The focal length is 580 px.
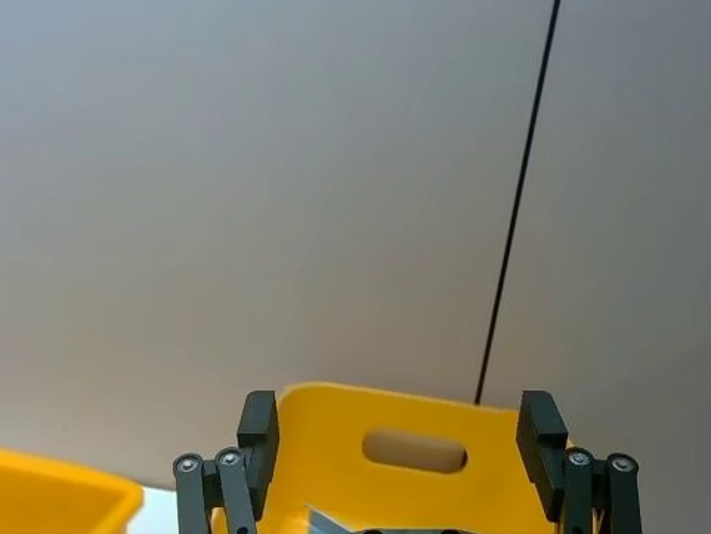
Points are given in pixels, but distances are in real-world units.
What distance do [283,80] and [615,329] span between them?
28.8 centimetres

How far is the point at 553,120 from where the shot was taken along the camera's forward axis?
0.383 metres

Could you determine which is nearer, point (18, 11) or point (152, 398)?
point (18, 11)

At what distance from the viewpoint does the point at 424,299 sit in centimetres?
41.7

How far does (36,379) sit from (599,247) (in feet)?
1.434

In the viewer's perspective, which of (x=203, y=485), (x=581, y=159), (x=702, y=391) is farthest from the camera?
(x=702, y=391)

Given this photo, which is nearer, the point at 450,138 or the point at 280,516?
the point at 450,138

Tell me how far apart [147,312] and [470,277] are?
0.788 feet

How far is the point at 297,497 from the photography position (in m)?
0.435

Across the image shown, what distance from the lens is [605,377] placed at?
1.369 ft

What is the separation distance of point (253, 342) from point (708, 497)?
36.8 centimetres

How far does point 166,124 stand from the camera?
404 millimetres

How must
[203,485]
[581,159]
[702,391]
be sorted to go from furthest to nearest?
1. [702,391]
2. [581,159]
3. [203,485]

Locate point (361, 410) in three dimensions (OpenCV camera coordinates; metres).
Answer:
(0.004, 0.106, 0.427)

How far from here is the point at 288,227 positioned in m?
0.413

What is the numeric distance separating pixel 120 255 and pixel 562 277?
1.042 ft

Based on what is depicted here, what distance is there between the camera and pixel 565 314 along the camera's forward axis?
1.344ft

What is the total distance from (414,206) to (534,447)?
0.875 ft

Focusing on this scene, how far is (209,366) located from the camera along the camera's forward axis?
0.441 metres

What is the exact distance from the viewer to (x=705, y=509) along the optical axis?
433 millimetres

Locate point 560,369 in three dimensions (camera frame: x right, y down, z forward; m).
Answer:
(0.150, 0.075, 0.419)

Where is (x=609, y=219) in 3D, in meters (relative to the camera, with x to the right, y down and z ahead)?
(0.173, -0.032, 0.393)
